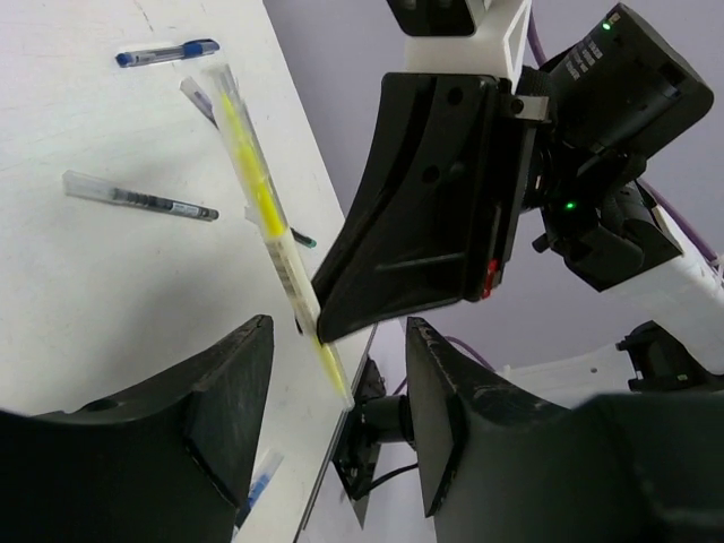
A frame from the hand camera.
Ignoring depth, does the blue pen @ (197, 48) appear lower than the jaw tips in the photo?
No.
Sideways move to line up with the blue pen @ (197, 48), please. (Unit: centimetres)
Roughly 14.8 centimetres left for the blue pen @ (197, 48).
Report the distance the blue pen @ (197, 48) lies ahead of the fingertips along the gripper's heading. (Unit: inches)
Still 14.1 inches.
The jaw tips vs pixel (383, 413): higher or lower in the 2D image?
The jaw tips are higher in the 2D image.
